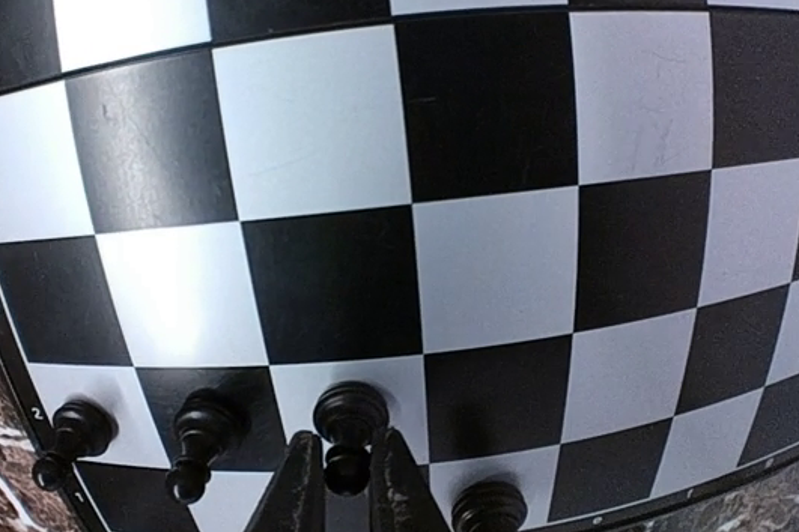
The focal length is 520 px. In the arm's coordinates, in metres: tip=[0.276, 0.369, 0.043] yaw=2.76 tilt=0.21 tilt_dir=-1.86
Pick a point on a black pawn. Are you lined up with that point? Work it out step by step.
Black pawn: at (85, 429)
Spot straight below the gripper: (347, 419)
Gap right in the image ≈ -0.062 m
Gap up in the image ≈ -0.007 m
Image right, in the arm's axes = (cos(yaw), sin(yaw)) = (cos(2.76), sin(2.76)) = (-0.928, 0.372)
Image up, in the arm's axes = (-sin(yaw), cos(yaw)) = (-0.372, -0.928)
Move = gap right × image right + gap up × image up = -0.062 × (-0.928, 0.372) + (-0.007) × (-0.372, -0.928) = (0.060, -0.017) m
Goal = tip + move = (0.276, 0.369) + (0.060, -0.017) = (0.336, 0.352) m
Distance to move = √(0.060² + (-0.017)²) = 0.062 m
Lined up (within 0.02 m)? 0.062 ≥ 0.02, so no
